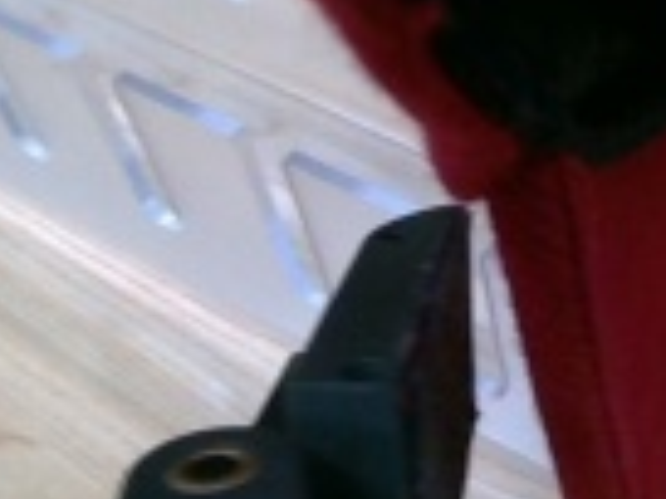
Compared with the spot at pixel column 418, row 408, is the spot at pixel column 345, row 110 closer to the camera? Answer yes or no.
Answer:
no
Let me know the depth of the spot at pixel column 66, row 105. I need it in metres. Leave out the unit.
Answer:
0.215
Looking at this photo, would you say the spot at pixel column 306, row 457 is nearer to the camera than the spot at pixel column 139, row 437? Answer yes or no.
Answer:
yes
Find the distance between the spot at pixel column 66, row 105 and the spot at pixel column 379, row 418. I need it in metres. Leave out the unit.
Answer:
0.156
